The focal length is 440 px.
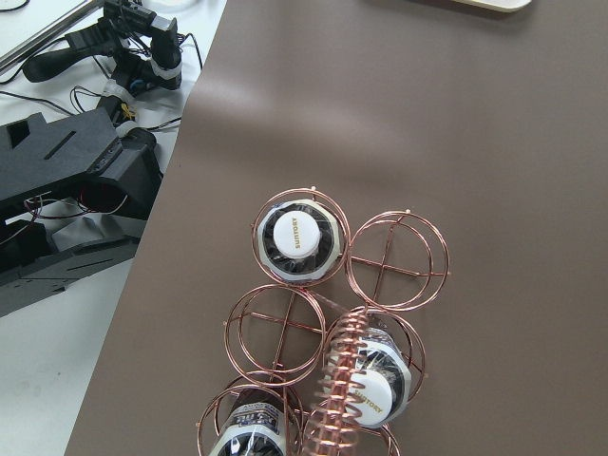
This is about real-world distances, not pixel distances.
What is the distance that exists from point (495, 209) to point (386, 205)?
122 millimetres

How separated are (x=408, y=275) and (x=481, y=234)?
3.66 inches

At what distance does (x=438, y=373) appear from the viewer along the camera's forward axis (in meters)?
0.48

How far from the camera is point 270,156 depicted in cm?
51.4

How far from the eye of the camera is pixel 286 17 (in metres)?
0.53

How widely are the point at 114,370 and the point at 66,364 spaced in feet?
0.49

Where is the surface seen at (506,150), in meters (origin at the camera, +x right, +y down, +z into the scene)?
(0.231, -0.091, 0.503)

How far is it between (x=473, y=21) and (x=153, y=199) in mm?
440

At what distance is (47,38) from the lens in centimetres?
62.0

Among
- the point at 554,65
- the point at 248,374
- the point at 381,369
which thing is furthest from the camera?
the point at 554,65

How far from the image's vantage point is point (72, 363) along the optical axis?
594 millimetres

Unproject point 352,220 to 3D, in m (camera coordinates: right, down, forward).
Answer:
(0.055, -0.011, 0.502)

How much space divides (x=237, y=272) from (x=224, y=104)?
197mm

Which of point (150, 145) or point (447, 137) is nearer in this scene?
point (447, 137)

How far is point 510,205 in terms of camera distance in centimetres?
49.6

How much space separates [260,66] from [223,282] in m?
0.26

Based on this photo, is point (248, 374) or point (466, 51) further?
point (466, 51)

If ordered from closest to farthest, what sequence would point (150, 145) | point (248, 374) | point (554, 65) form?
point (248, 374) < point (554, 65) < point (150, 145)

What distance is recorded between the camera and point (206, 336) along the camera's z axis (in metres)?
0.49

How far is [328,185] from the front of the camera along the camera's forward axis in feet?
1.67

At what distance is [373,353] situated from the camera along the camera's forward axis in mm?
302

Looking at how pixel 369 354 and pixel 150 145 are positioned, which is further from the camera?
pixel 150 145

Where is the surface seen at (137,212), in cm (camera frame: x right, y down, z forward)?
(-21.8, -2.4, 57.7)
